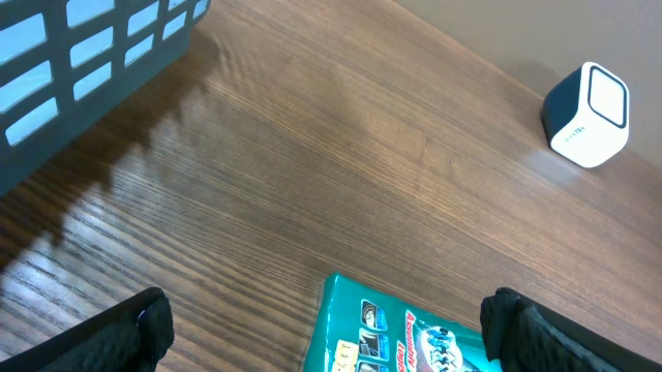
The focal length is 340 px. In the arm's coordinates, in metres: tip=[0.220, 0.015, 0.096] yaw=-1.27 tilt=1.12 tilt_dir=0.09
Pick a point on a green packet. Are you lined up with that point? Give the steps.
Green packet: at (378, 335)
Where the gripper would land if it went straight down: (245, 359)
Offset right in the image ≈ 0.071 m
Offset up in the image ≈ 0.015 m
Image right, in the arm's axes = (cos(yaw), sin(yaw)) = (cos(-1.27), sin(-1.27)) = (0.296, -0.955)
Image up, in the arm's axes = (-sin(yaw), cos(yaw)) = (0.955, 0.296)
Move = offset right · image right + offset up · image up = 0.071 · (0.296, -0.955) + 0.015 · (0.955, 0.296) = (0.035, -0.063) m
Target = tip + move = (0.220, 0.015) + (0.035, -0.063) = (0.255, -0.048) m
Length of the move = √(0.035² + (-0.063)²) = 0.072 m
Lined up (within 0.02 m)? 0.072 ≥ 0.02, so no
